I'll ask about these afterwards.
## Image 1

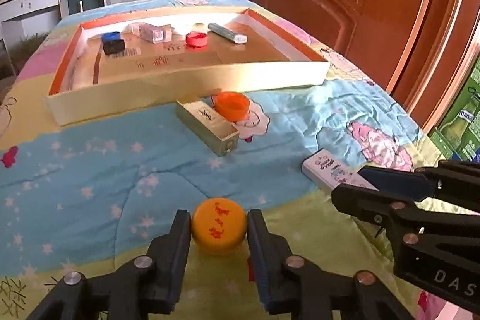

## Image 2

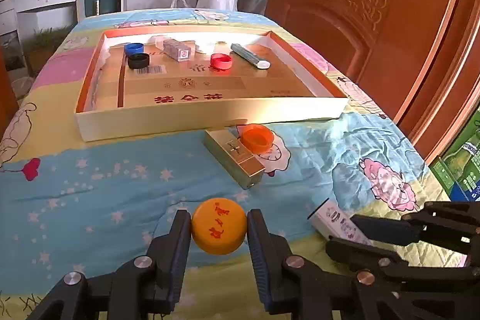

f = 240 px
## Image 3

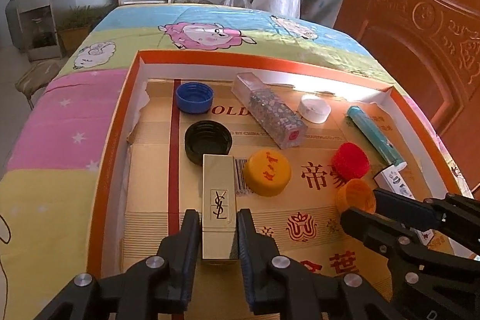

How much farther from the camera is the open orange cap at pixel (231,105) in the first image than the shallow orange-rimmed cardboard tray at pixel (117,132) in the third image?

6.7cm.

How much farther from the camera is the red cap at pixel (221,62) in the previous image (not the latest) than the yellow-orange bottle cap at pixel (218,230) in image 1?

18.1cm.

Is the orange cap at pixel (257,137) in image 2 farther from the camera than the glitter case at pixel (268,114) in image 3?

Yep.

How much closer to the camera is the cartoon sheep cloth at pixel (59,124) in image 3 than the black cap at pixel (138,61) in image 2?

11.1cm.

